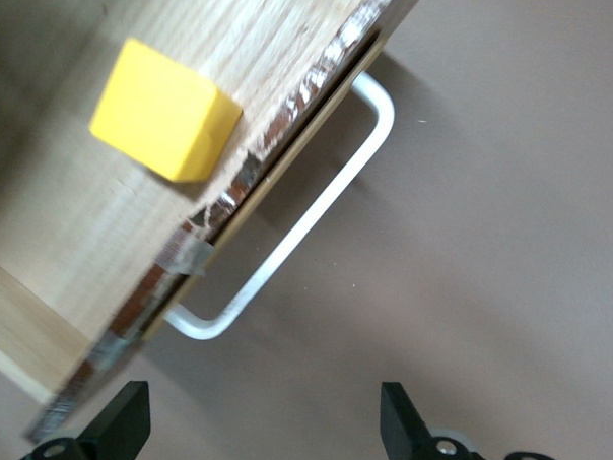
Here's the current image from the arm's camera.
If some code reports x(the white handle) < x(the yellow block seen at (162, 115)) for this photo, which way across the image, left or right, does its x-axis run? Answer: Left
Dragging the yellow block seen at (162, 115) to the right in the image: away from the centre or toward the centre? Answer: Toward the centre
